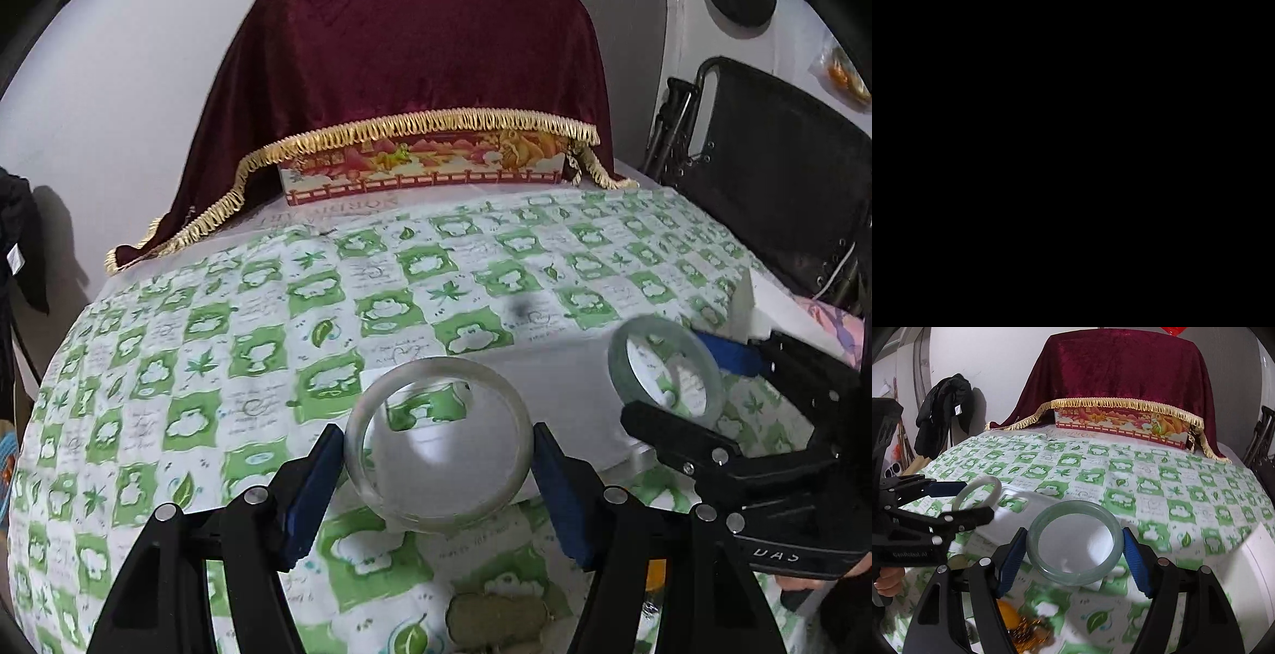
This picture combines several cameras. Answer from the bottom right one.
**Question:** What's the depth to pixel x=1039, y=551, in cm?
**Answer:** 15.3 cm

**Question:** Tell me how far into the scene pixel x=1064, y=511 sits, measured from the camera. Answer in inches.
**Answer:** 5.3 in

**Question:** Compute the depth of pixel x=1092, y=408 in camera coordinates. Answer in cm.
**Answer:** 39.6 cm

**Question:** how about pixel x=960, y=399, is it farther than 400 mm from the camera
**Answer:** Yes

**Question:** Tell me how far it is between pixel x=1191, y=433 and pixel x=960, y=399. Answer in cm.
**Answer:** 108.8 cm

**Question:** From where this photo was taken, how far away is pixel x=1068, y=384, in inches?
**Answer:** 14.4 in

